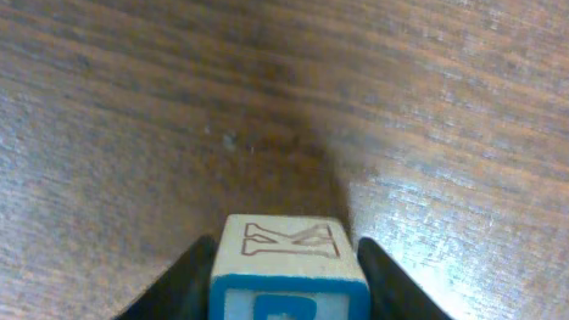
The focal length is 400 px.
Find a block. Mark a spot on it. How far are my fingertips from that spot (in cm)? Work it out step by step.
Where the fingertips would meet: at (283, 257), depth: about 9.5 cm
Block: at (289, 285), depth: about 6.6 cm
Ahead = object depth - fingertip depth = 6.6 - 9.5 = -2.9 cm
Right of the fingertips: about 0.1 cm
Down from the fingertips: about -0.6 cm
Straight-line distance = sqrt(ahead^2 + right^2 + down^2) = sqrt((-2.9)^2 + 0.1^2 + (-0.6)^2) = 3.0 cm
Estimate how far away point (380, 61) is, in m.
0.10
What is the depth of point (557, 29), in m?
0.11
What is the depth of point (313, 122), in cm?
10.5
